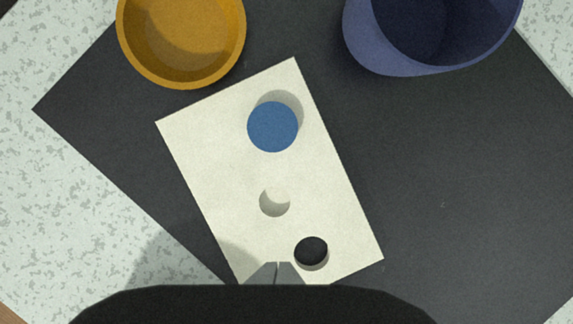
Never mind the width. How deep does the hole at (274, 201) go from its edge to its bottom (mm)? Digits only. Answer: 7
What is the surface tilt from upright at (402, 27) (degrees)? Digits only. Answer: 90
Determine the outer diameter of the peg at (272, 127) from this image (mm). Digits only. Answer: 35
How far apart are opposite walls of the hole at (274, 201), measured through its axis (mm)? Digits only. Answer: 23
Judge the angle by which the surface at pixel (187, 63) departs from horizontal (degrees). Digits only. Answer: 0
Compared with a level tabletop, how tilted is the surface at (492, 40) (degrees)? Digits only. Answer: 89
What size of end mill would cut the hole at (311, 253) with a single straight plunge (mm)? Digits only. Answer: 27
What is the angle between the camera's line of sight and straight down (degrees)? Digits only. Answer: 8
